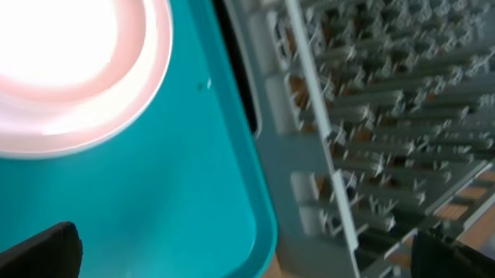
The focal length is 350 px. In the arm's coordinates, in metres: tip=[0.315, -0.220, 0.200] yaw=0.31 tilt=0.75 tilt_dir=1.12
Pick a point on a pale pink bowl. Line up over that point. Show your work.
Pale pink bowl: pixel (50, 122)
Spot straight below the gripper: (101, 174)
Gap right in the picture ≈ -0.037 m
Gap up in the picture ≈ 0.039 m
Picture right, in the arm's axes = (cos(yaw), sin(yaw)) = (cos(0.31), sin(0.31)) = (0.952, 0.305)
Picture up, in the arm's axes = (-sin(yaw), cos(yaw)) = (-0.305, 0.952)
Move = gap right × picture right + gap up × picture up = -0.037 × (0.952, 0.305) + 0.039 × (-0.305, 0.952) = (-0.047, 0.026) m
New position = tip + move = (0.315, -0.220) + (-0.047, 0.026) = (0.268, -0.194) m
Distance to move = √((-0.047)² + 0.026²) = 0.054 m
Lined up before moving (within 0.02 m)? 0.054 ≥ 0.02, so no
